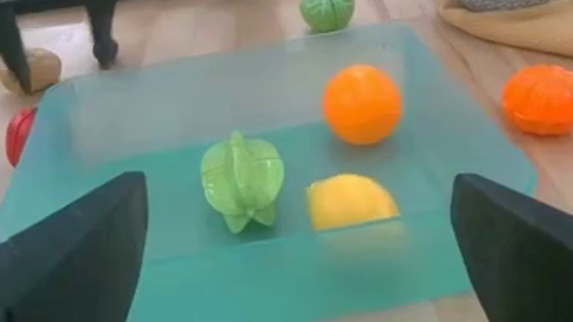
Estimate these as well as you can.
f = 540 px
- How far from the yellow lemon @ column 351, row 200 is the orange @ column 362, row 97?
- The segment joining the orange @ column 362, row 97 and the yellow lemon @ column 351, row 200 has a length of 84 millimeters.
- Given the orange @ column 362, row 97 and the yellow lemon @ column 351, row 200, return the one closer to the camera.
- Of the orange @ column 362, row 97 and the yellow lemon @ column 351, row 200, nearest the camera position is the yellow lemon.
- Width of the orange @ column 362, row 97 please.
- The orange @ column 362, row 97 is roughly 50 millimeters across.
